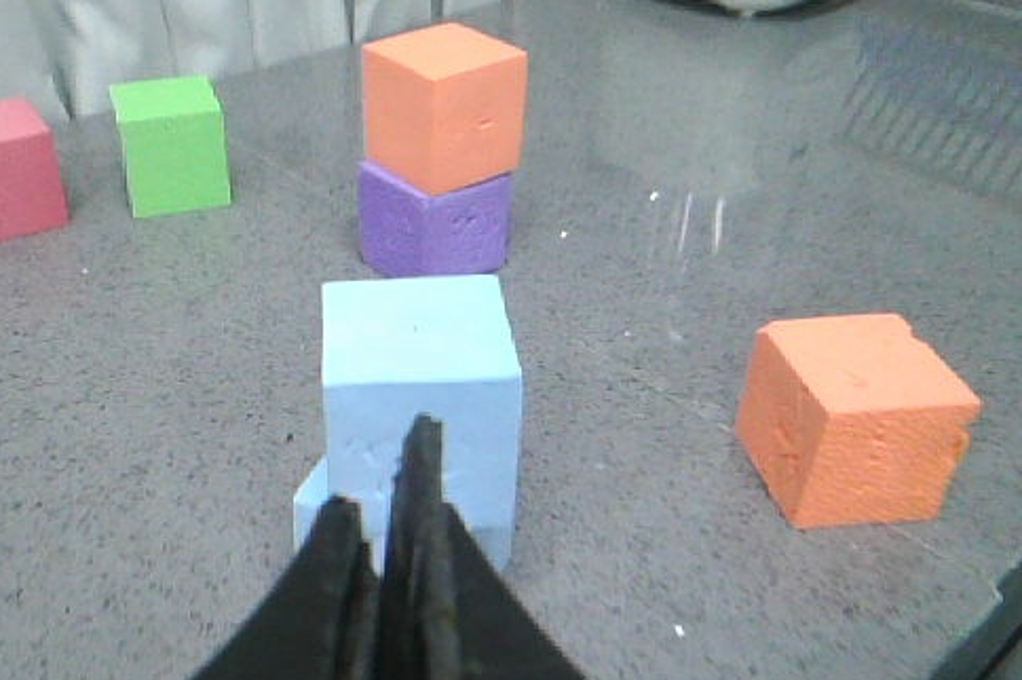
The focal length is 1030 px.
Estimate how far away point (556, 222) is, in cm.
62.4
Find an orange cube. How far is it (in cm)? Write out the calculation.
Pixel: (854, 412)
Opposite edges: (735, 428), (977, 410)
Size in the image = √((977 − 735)² + (428 − 410)²) = 243 px
Physical size ≈ 9.6 cm
Distance = focal length × physical size ÷ size in the image = 1030 × 9.6 ÷ 243 = 40.7 cm
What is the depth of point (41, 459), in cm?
45.1
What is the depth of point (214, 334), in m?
0.528
